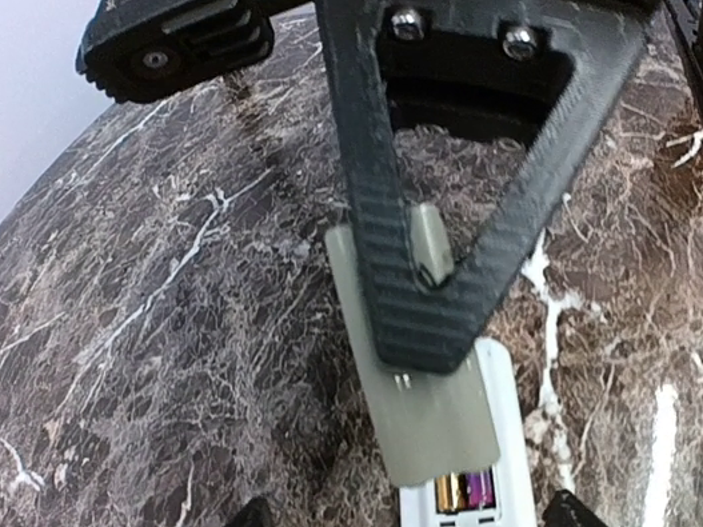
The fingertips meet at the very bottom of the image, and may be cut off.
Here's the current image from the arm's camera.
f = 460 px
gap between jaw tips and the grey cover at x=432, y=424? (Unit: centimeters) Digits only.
2.7
